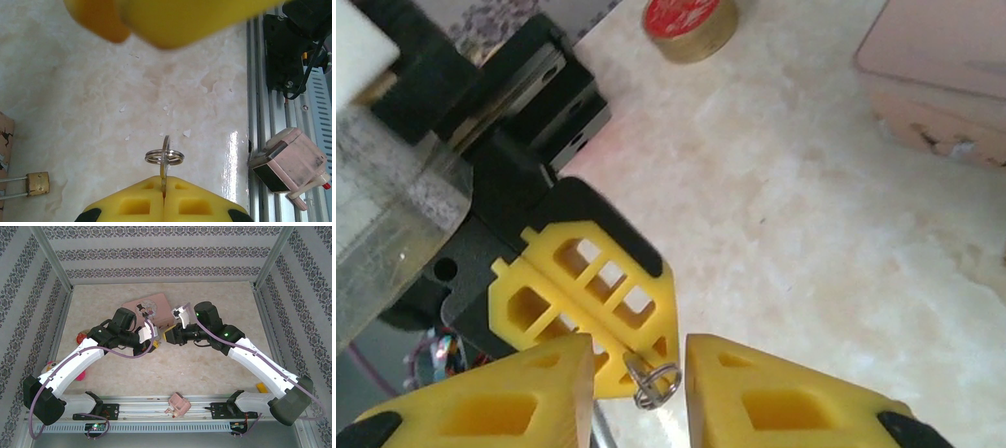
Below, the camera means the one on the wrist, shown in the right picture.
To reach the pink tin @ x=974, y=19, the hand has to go right.
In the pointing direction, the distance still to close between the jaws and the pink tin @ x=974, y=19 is 242 millimetres.
